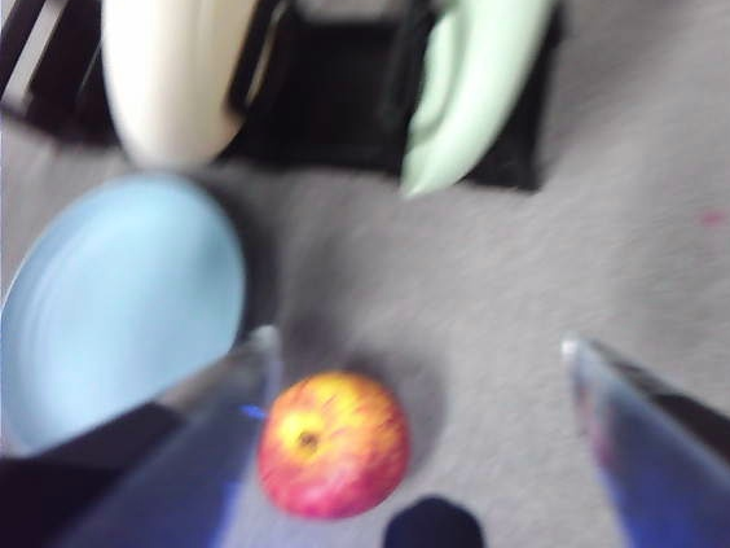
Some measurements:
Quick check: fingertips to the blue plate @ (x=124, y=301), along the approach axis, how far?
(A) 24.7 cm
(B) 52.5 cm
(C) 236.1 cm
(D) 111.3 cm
(A)
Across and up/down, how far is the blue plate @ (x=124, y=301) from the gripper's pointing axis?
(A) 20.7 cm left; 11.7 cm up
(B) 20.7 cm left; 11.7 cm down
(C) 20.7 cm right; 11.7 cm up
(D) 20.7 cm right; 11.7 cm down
(B)
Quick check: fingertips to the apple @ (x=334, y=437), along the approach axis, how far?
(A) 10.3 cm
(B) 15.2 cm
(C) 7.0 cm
(A)
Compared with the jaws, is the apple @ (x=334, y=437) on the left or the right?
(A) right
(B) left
(B)
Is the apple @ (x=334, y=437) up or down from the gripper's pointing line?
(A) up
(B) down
(B)
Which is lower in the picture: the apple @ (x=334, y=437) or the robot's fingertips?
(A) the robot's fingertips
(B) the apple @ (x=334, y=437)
(B)
